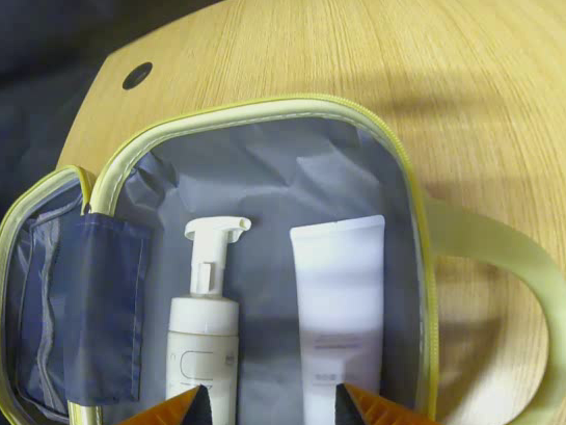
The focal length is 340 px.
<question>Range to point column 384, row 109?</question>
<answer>23.7 cm</answer>
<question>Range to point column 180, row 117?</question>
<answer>19.7 cm</answer>
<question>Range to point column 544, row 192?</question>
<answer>17.5 cm</answer>
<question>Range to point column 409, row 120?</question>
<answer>22.7 cm</answer>
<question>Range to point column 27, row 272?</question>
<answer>27.4 cm</answer>
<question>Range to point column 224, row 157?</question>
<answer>21.2 cm</answer>
